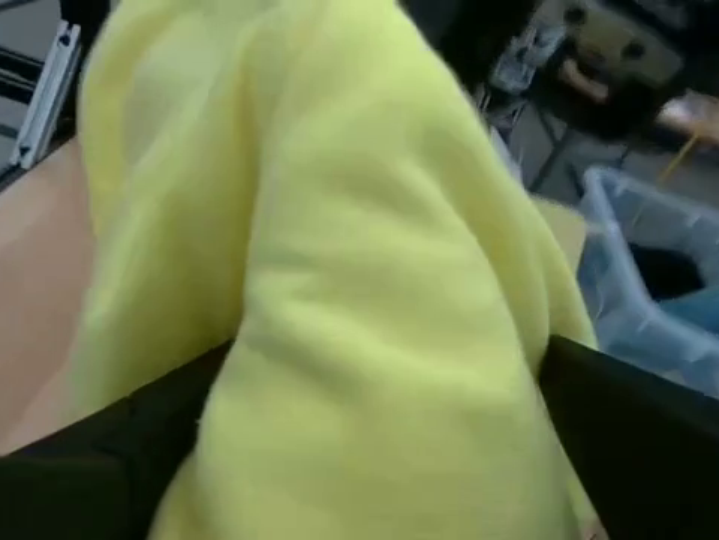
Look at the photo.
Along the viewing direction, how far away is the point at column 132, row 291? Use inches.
approx. 3.5in
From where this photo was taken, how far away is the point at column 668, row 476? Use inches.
approx. 2.8in
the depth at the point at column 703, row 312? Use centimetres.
approx. 44.4cm
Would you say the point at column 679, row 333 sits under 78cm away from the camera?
yes
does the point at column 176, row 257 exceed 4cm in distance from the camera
yes
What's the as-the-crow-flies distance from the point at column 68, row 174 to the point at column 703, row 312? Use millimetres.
approx. 617mm
